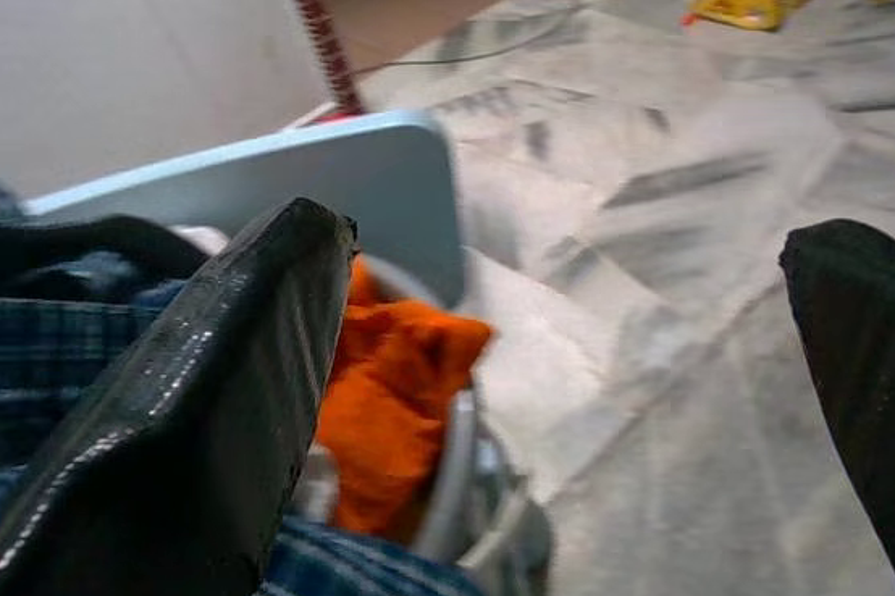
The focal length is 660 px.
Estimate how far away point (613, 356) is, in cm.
98.2
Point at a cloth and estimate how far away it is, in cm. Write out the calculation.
Position in the image: (406, 354)
Opposite edges: (339, 500), (421, 303)
Size in the image = √((421 - 339)² + (500 - 303)²) = 213 px
Actual size ≈ 10.9 cm
Distance = focal length · actual size / size in the image = 660 · 10.9 / 213 = 33.8 cm
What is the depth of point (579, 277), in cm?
110.9
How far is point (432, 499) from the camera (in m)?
0.318
